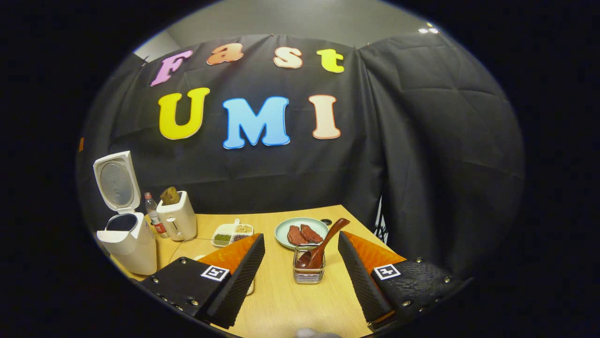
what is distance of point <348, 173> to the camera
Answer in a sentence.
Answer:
It's roughly 32.6 inches from the lens.
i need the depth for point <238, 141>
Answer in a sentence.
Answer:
It's roughly 26.7 inches from the lens.
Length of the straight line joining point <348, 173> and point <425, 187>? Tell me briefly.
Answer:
approx 17.8 inches
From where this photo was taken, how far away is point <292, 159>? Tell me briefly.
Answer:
About 30.2 inches.
